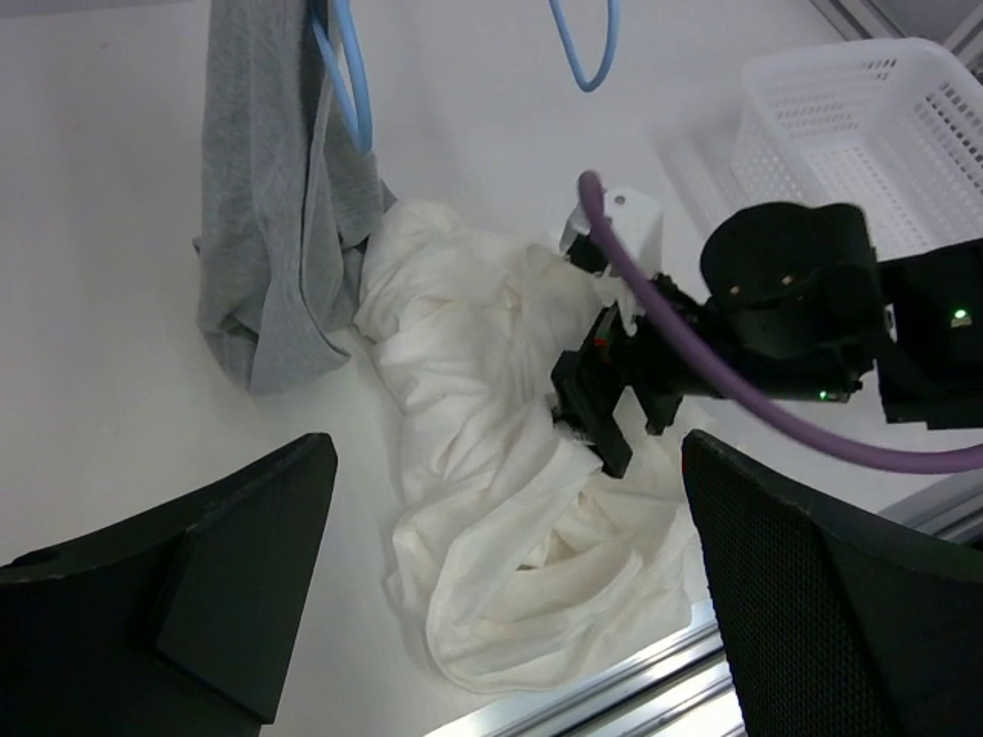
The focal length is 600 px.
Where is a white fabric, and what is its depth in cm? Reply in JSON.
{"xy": [541, 567], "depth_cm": 40.8}
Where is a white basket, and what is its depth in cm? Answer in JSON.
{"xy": [871, 123], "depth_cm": 66.1}
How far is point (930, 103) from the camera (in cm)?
62.0
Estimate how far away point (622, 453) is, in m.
0.386
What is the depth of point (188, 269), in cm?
48.1
